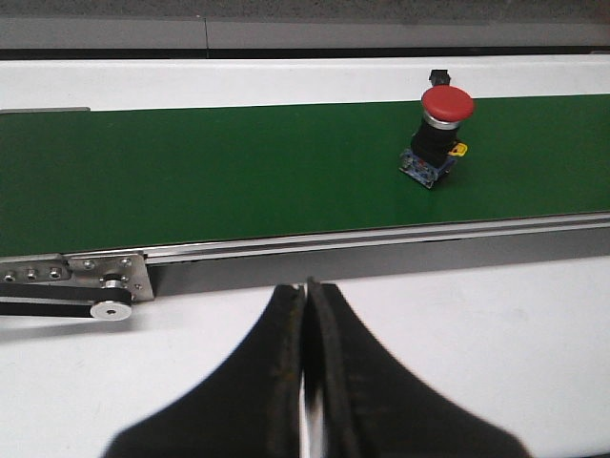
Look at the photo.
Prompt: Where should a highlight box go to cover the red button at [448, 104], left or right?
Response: right

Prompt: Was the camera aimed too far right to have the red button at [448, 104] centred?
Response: no

